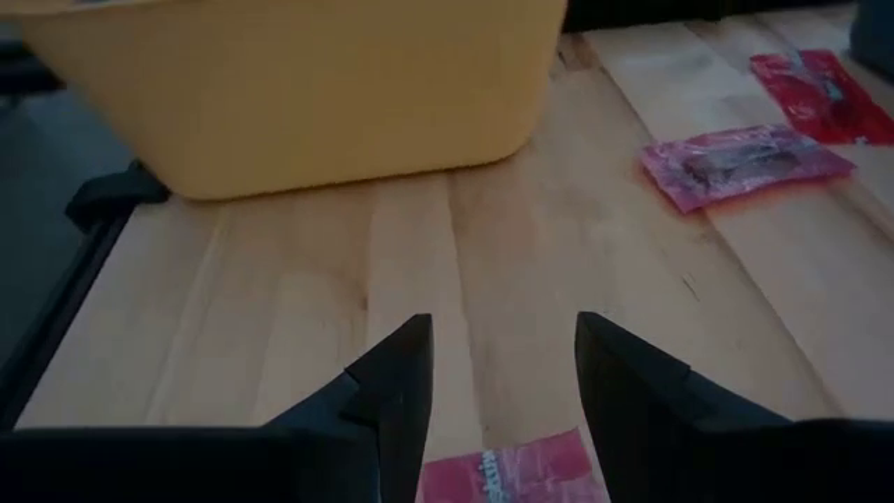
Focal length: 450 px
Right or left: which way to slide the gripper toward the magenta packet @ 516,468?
right

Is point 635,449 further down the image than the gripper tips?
yes

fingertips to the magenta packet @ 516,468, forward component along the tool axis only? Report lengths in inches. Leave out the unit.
1.2

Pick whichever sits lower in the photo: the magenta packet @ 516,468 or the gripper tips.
the magenta packet @ 516,468

